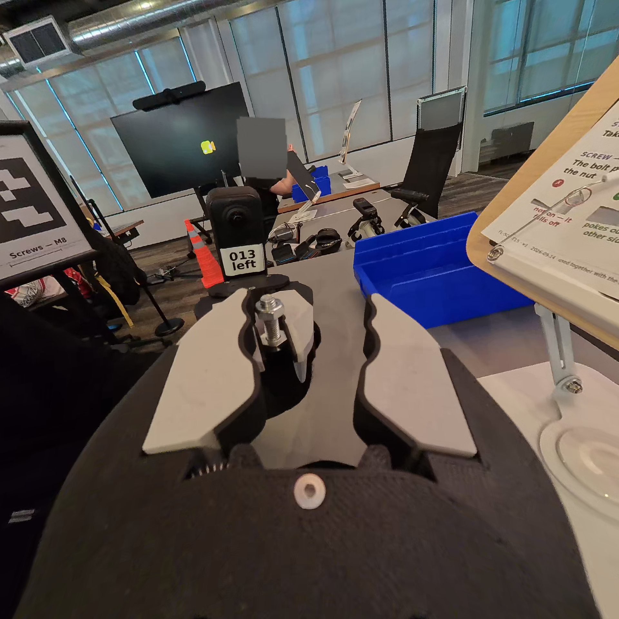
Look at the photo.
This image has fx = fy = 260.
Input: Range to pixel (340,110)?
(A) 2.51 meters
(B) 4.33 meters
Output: (B)
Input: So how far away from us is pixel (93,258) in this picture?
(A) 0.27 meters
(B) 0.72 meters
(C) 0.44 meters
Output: (B)
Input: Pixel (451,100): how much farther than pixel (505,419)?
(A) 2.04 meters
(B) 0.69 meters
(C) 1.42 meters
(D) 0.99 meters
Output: (C)
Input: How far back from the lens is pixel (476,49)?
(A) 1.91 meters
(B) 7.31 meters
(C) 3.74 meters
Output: (C)
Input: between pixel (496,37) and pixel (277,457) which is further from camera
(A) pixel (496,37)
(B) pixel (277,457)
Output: (A)
